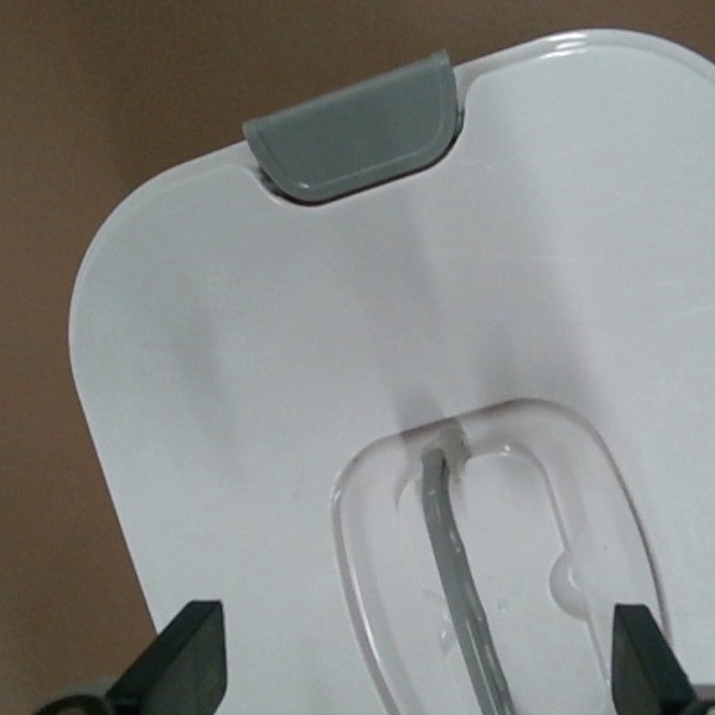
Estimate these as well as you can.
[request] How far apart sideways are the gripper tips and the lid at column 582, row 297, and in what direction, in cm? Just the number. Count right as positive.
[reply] 5
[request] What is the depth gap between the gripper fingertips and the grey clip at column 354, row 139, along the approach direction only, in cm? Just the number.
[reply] 5
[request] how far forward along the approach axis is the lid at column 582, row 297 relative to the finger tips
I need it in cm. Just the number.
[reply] 5
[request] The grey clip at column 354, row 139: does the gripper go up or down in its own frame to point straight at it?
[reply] up
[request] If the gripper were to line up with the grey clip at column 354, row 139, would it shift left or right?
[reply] left
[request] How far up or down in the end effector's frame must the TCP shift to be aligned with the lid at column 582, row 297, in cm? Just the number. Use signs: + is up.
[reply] 8
